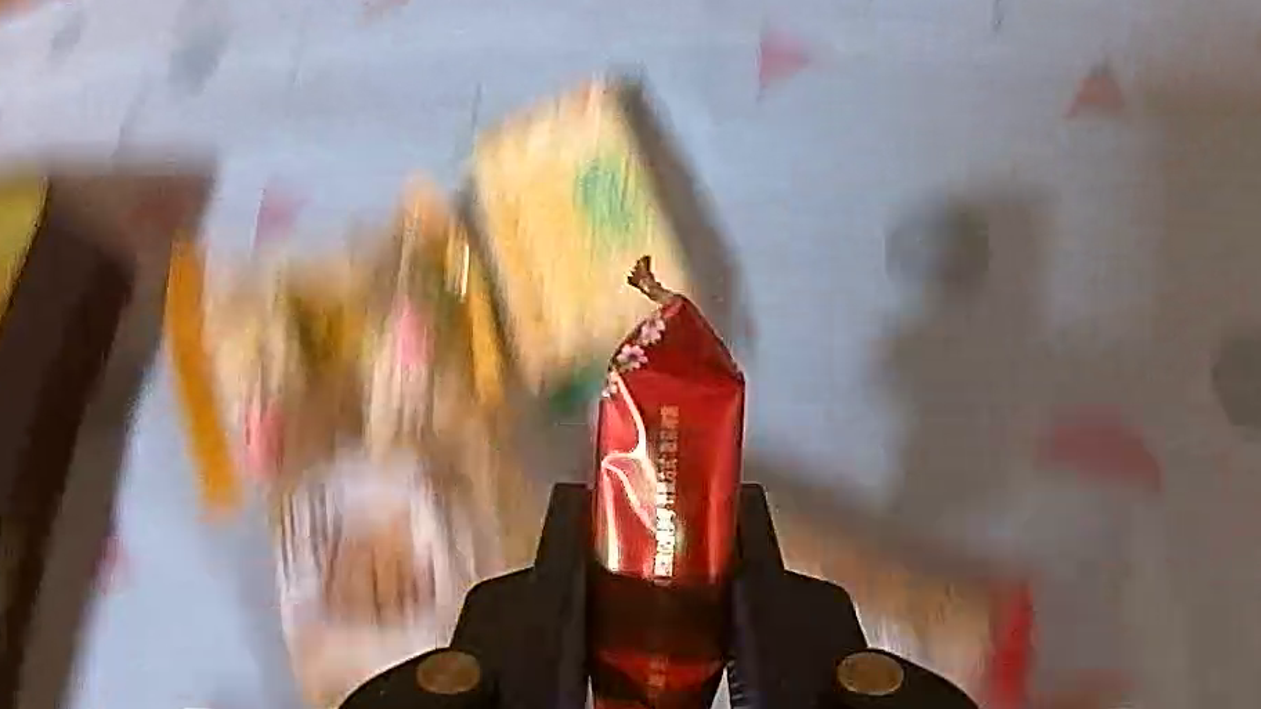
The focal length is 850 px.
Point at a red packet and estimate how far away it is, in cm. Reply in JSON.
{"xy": [665, 496], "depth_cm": 9.3}
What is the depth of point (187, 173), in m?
0.31
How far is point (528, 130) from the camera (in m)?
0.26
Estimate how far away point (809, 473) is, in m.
0.21
